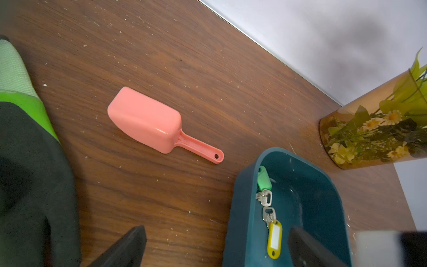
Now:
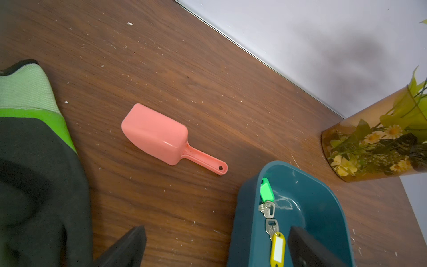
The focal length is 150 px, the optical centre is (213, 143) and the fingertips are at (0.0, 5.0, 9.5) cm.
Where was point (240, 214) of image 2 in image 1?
[237, 204]
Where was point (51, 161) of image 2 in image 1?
[29, 149]
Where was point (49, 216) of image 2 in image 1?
[28, 209]
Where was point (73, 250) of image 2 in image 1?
[58, 243]
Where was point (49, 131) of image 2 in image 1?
[25, 116]
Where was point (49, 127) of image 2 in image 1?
[25, 112]
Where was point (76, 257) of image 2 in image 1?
[61, 250]
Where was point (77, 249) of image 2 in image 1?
[63, 242]
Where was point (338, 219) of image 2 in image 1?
[335, 206]
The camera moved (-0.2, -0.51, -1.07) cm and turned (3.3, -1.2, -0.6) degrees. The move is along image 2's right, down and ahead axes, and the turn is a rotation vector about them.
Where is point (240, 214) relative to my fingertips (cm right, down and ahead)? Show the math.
Same point in image 1: (237, 204)
Lens distortion: small
With the camera's turn undone = (237, 204) rotated by (-3.3, 1.2, 0.6) degrees = (240, 215)
Shift in y = 215 - 214 = 1 px, too small to triangulate
Estimated depth ~ 18.6 cm
Right of the camera ~ 3.3 cm
Down from the camera ~ 8.2 cm
From the fingertips = (right, down, depth) - fingertips = (3.3, 8.2, 18.6) - (0.0, 5.0, 9.5) = (3.3, 3.2, 9.1) cm
Would the fingertips close on that exact spot? no
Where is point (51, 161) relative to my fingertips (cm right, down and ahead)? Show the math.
Same point in image 1: (29, 149)
Lens distortion: small
With the camera's turn undone = (29, 149) rotated by (-3.3, 1.2, 0.6) degrees = (36, 156)
Shift in x = 36 - 51 = -15 px
Pixels from centre = 36 - 213 = -177 px
Depth = (focal length * move right - pixels from centre * move ahead) / shift = (150 * (-0.2) - (-177) * (-1.07)) / (-15) = (-30 - 189.39) / (-15) = -219.39 / (-15) = 14.6 cm
Right of the camera ~ -15.9 cm
Down from the camera ~ 1.5 cm
From the fingertips = (right, down, depth) - fingertips = (-15.9, 1.5, 14.6) - (0.0, 5.0, 9.5) = (-15.9, -3.5, 5.1) cm
Would the fingertips close on that exact spot? no
